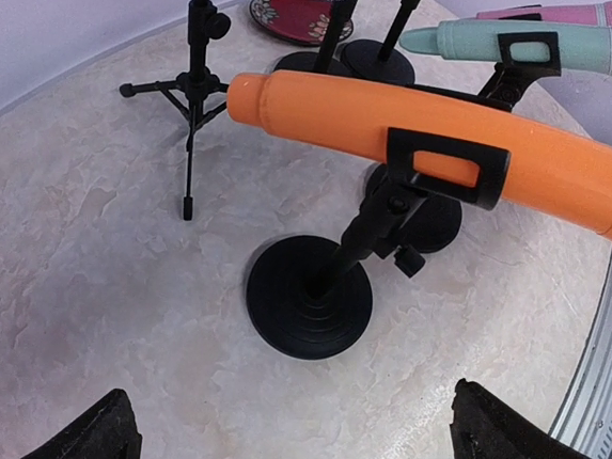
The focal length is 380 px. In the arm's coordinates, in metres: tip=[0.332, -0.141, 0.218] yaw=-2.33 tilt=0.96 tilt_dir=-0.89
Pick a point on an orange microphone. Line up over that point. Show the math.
Orange microphone: pixel (374, 116)
Going straight down, the gripper lands at: (246, 412)
Error right in the picture ≈ 0.030 m
Error up in the picture ≈ 0.099 m
Picture right, in the arm's axes = (cos(yaw), sin(yaw)) = (cos(-2.33), sin(-2.33)) = (-0.688, -0.725)
Picture up, in the arm's axes = (-sin(yaw), cos(yaw)) = (0.725, -0.688)
Move = error right · picture right + error up · picture up = 0.030 · (-0.688, -0.725) + 0.099 · (0.725, -0.688) = (0.051, -0.090) m
New position = tip + move = (0.332, -0.141) + (0.051, -0.090) = (0.383, -0.231) m
Length of the move = √(0.051² + (-0.090)²) = 0.103 m
Lined up before moving (within 0.02 m)? 0.103 ≥ 0.02, so no
